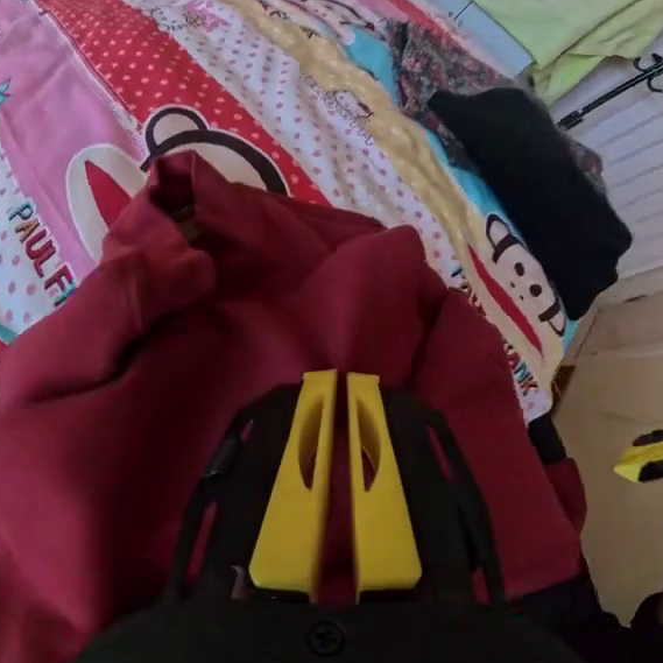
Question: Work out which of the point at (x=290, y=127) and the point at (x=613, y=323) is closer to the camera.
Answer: point at (x=290, y=127)

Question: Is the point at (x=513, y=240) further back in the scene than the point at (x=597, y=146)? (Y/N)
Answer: N.

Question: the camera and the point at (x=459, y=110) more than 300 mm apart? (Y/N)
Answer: Y.

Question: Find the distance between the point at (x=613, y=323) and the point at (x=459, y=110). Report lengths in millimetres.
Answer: 2120

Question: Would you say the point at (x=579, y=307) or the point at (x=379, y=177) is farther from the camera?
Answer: point at (x=579, y=307)

